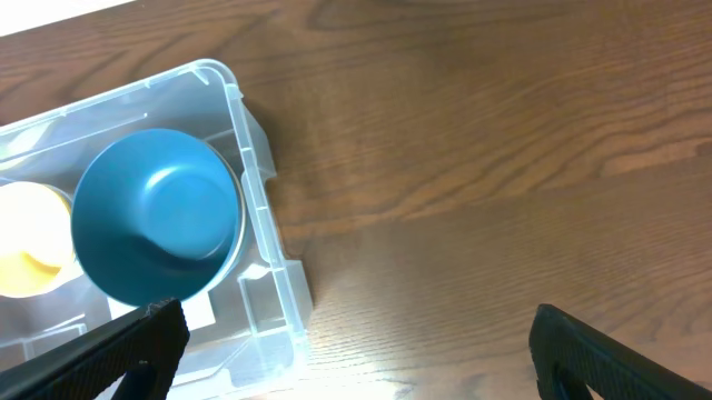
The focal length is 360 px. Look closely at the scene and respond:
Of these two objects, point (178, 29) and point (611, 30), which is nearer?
point (611, 30)

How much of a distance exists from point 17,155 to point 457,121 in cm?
44.8

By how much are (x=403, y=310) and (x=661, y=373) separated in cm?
35.7

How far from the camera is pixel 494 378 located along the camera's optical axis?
15.24 inches

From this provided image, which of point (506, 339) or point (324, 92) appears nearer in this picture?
point (506, 339)

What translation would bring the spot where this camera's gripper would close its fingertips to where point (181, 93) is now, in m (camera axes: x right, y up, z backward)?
(-0.160, 0.133, -0.242)

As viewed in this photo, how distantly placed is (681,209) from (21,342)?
0.776 m

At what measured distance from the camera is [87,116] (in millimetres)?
320

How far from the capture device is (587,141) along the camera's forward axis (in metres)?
0.398

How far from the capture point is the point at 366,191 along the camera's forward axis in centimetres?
41.7

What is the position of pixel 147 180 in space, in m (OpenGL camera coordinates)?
(-0.222, 0.019, -0.388)

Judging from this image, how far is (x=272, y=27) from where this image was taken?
44.4 cm

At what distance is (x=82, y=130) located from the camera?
1.109ft

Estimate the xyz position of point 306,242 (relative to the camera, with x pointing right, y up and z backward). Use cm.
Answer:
(-5.4, -5.1, -41.9)

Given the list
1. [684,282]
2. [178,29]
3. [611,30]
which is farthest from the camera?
[178,29]

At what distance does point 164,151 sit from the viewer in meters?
0.370

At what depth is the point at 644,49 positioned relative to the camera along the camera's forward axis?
1.311 ft

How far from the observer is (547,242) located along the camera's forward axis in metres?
0.393

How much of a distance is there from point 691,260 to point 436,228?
0.875ft

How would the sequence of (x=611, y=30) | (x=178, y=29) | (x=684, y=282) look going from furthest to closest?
(x=178, y=29)
(x=611, y=30)
(x=684, y=282)

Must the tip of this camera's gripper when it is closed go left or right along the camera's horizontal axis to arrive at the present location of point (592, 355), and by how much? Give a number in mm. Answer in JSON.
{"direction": "right", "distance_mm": 46}

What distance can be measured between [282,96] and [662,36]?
0.436 metres

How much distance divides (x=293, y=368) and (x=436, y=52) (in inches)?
14.38

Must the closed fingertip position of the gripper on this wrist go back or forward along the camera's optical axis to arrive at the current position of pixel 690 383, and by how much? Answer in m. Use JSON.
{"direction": "back", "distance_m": 0.038}

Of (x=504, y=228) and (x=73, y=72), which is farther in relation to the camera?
(x=73, y=72)

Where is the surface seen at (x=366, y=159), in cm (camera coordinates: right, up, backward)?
(1.6, 4.5, -42.0)

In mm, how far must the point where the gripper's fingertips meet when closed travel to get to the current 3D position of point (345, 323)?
330
